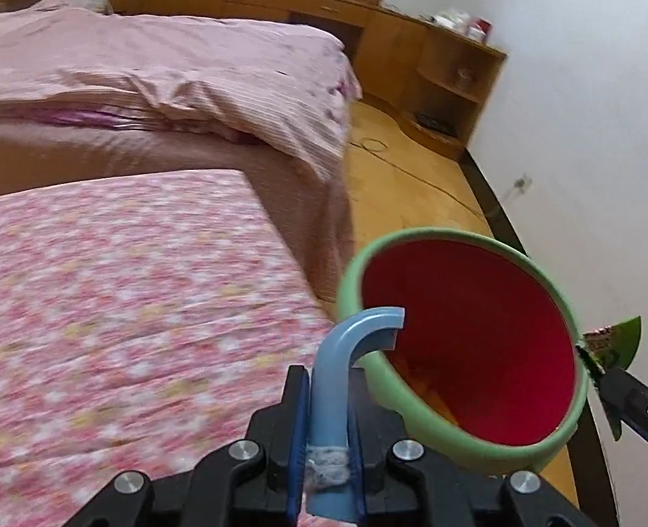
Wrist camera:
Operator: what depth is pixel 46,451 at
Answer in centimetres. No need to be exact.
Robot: About 15 centimeters
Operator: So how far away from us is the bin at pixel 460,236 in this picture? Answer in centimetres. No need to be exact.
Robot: About 37 centimeters
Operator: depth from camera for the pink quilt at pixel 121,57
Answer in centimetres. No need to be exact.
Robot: About 93 centimeters
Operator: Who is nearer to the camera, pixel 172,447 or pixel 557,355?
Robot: Pixel 172,447
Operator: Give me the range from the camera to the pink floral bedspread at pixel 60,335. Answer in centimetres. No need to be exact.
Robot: About 21 centimeters
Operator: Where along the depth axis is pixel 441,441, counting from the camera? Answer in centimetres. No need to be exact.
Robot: About 21 centimeters
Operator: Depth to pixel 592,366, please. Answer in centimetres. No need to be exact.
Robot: About 17 centimeters
